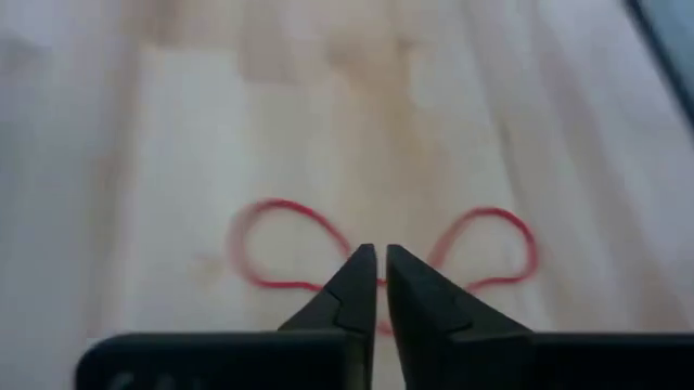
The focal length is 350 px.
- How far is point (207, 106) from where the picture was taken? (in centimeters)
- Approx. 17.1 cm.
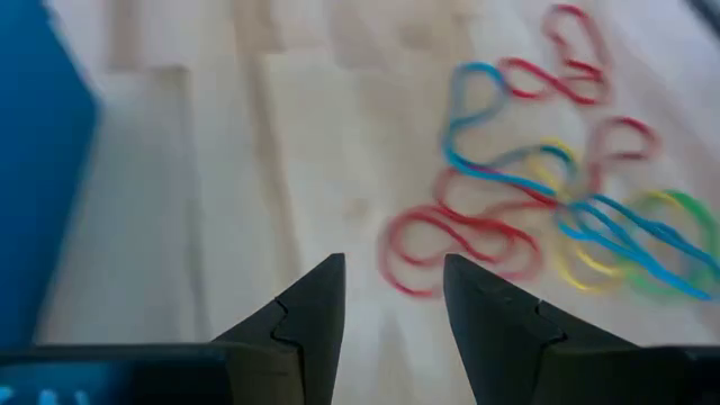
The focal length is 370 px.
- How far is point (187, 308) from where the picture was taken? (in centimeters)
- Approx. 15.6 cm.
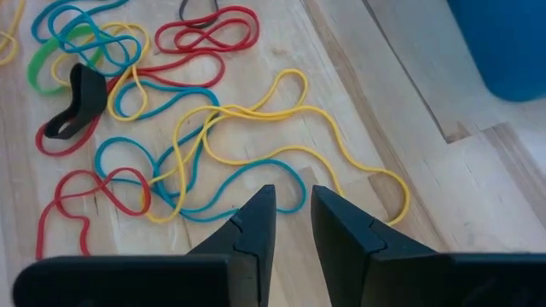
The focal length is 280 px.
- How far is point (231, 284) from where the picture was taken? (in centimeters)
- Approx. 3.5 cm.
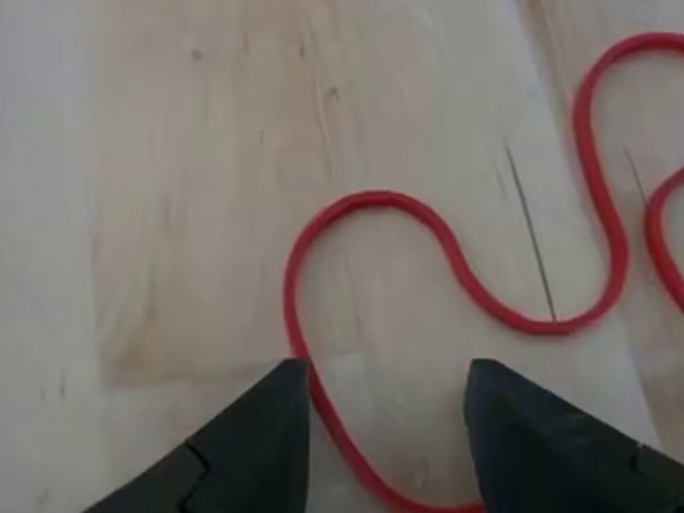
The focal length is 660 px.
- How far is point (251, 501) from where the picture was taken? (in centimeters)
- Approx. 6.2 cm.
